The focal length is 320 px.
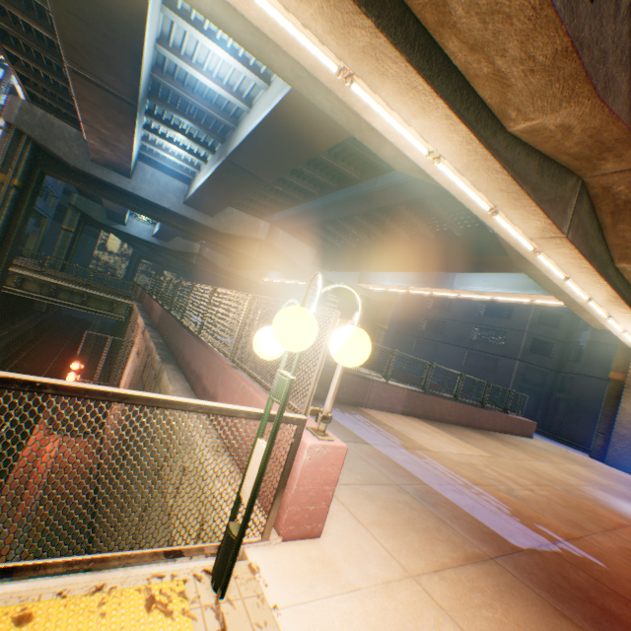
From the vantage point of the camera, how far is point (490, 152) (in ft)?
19.8

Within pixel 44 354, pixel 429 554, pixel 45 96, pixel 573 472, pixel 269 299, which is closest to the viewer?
pixel 429 554

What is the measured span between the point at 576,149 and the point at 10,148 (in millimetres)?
25502

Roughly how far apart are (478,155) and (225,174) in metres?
11.9

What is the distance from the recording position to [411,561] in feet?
10.5

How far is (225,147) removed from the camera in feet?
46.2

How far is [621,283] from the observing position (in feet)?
34.7

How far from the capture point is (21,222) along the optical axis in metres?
18.9

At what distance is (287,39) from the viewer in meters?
5.03

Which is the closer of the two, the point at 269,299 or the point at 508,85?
the point at 269,299

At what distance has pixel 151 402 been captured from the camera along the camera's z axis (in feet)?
7.03

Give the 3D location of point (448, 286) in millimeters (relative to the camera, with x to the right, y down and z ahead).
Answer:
(9372, -2055, 22297)

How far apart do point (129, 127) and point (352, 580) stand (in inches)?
658

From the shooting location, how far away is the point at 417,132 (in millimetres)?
6117

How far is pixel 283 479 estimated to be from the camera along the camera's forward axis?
278cm

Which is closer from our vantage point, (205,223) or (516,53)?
(516,53)

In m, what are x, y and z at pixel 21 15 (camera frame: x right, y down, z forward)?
(-9.98, -10.18, 10.70)

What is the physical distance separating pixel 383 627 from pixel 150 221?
46.5 metres

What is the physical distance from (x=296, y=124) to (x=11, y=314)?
122 ft

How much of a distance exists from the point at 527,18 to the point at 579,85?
1459mm

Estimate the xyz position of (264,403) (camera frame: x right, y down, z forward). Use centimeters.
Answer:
(-60, 105, 376)

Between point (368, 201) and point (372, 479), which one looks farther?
point (368, 201)

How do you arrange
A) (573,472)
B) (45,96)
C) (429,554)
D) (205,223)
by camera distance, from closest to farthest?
1. (429,554)
2. (573,472)
3. (45,96)
4. (205,223)
